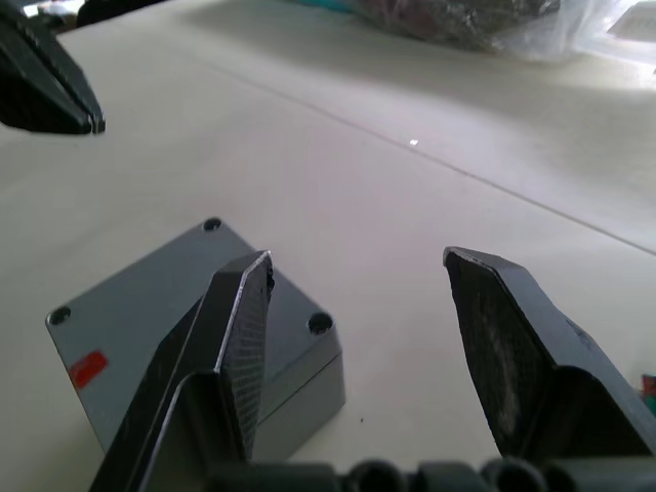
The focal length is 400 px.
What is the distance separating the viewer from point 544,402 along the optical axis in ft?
0.202

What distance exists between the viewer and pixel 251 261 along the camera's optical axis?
0.106 m

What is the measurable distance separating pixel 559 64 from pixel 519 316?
1.118ft

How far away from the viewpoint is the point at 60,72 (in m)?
0.121

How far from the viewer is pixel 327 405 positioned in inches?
5.74

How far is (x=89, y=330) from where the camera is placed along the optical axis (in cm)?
13.5

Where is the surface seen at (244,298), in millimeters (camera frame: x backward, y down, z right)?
(-78, 11, -16)

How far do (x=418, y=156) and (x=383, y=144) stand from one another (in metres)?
0.029

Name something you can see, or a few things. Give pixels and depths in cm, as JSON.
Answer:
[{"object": "lidded box", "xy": [154, 318], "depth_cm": 13.3}]

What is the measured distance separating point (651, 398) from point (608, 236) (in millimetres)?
92

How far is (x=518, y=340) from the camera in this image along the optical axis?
0.218ft

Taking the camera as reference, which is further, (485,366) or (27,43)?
(27,43)

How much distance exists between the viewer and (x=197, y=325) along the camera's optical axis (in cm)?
6.8

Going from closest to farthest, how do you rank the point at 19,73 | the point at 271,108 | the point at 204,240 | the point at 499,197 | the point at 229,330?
the point at 229,330 < the point at 19,73 < the point at 204,240 < the point at 499,197 < the point at 271,108

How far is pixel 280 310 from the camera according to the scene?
12.6 cm

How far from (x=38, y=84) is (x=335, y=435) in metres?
0.152

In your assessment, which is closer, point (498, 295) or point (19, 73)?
point (498, 295)

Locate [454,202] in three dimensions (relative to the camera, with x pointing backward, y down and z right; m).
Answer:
(-0.233, -0.024, 0.074)
